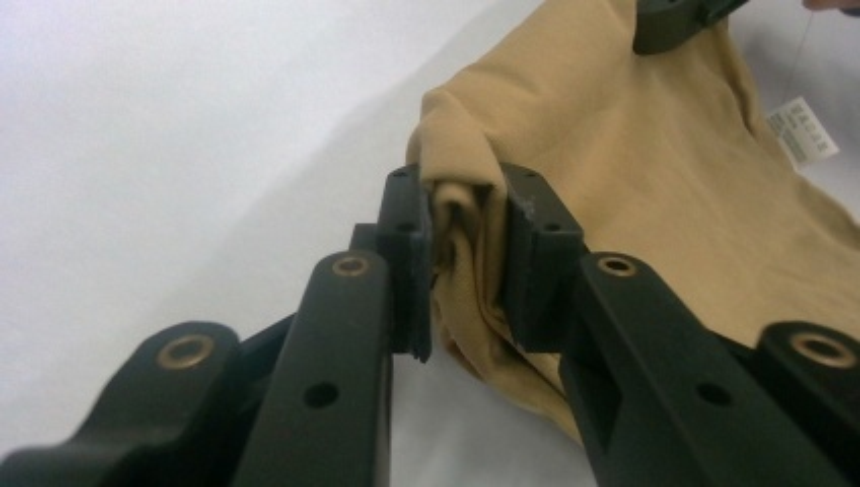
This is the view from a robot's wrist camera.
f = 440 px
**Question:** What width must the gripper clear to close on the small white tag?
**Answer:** 0.8 inches

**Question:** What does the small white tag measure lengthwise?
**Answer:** 1.2 inches

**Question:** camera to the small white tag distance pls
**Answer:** 8.1 inches

